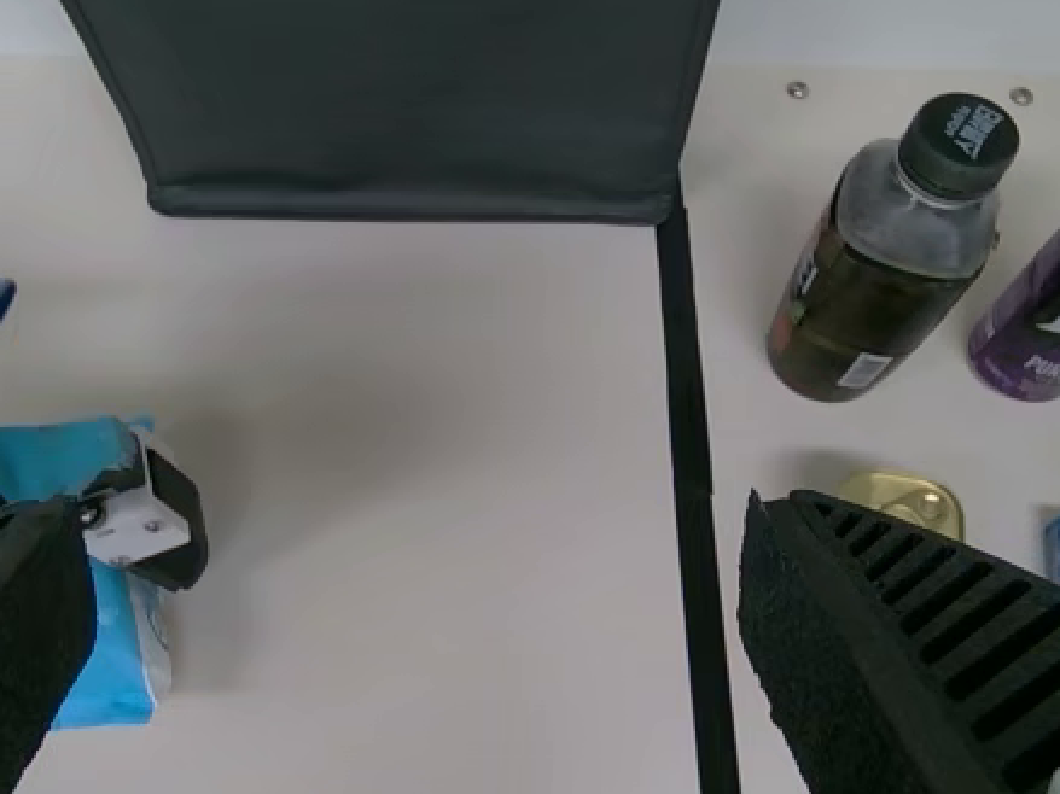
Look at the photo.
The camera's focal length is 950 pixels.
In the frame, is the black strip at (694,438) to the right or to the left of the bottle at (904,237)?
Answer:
Left
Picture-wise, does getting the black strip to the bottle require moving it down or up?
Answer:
Up
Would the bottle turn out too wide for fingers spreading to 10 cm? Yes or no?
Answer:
No
